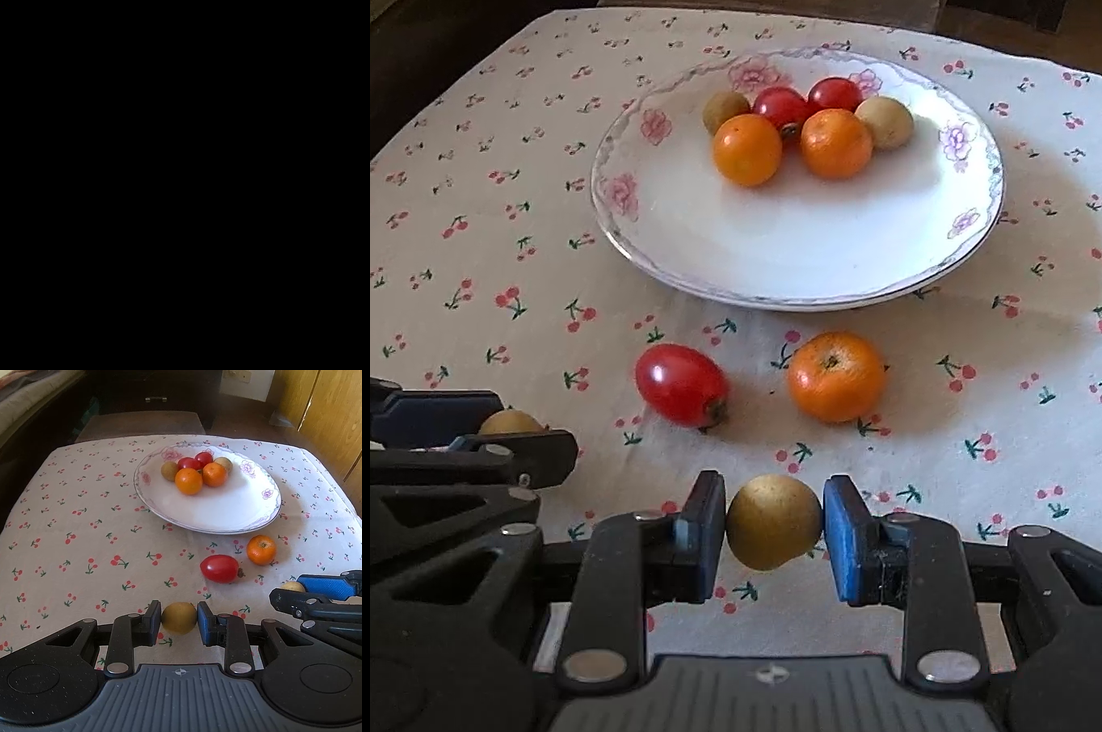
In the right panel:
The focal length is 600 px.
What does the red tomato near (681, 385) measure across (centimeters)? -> 3.8
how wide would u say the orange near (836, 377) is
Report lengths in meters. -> 0.035
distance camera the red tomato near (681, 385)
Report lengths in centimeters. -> 21.0
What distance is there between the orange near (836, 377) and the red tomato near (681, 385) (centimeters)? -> 5.4
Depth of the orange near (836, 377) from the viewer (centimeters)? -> 20.9
